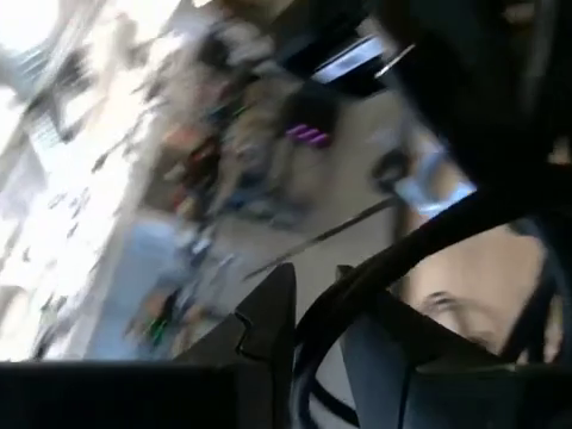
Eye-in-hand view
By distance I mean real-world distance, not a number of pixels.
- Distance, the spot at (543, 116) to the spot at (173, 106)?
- approximately 377.7 cm
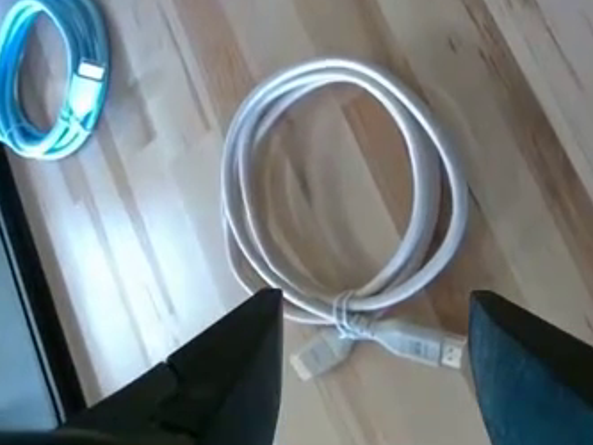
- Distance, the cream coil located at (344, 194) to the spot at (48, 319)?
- approximately 31.2 cm
